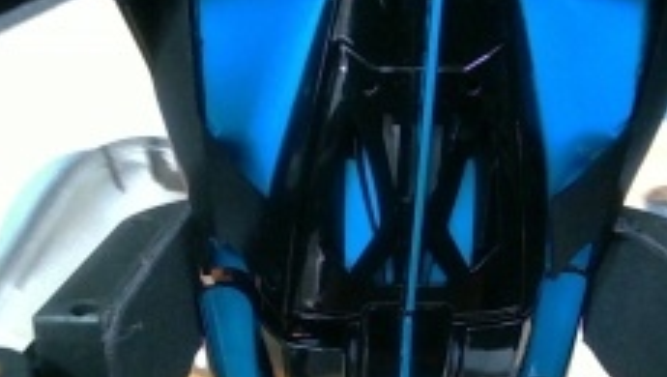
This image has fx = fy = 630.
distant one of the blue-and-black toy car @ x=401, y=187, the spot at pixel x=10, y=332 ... The spot at pixel x=10, y=332
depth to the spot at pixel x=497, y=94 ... 7.6 centimeters
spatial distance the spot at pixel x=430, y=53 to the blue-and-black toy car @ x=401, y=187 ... 1.7 centimeters
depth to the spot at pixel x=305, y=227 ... 8.3 centimeters
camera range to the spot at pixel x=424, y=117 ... 7.6 centimeters
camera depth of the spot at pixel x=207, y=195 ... 8.5 centimeters
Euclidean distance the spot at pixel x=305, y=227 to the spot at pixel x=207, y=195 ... 1.4 centimeters
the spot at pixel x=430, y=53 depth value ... 7.4 centimeters
